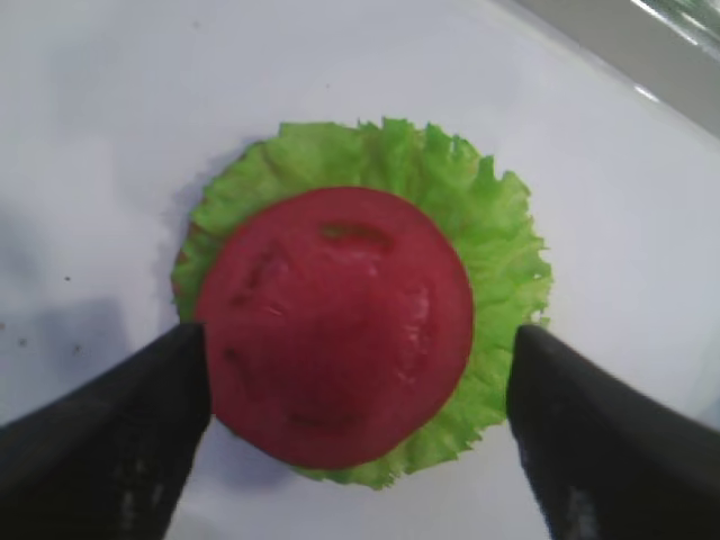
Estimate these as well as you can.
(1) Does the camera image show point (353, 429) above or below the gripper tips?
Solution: below
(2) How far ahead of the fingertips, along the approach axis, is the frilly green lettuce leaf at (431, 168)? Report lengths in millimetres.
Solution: about 60 mm
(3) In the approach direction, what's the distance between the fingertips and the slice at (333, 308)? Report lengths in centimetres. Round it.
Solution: about 3 cm
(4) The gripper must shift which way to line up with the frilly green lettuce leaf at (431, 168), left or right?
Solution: right
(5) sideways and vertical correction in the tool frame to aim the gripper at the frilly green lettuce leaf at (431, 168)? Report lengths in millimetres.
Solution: right by 22 mm, up by 31 mm
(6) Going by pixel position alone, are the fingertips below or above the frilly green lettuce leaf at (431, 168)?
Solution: below
